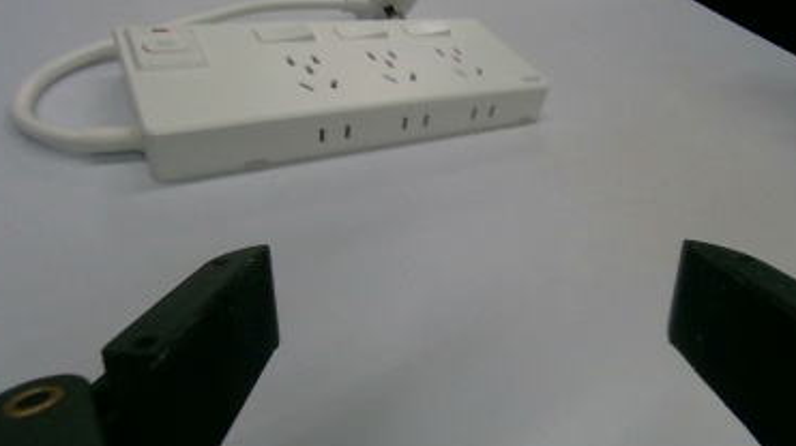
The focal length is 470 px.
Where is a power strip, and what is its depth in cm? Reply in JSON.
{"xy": [325, 82], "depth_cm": 22.1}
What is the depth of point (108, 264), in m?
0.161
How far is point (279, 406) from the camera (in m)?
0.141
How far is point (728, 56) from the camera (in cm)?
45.8
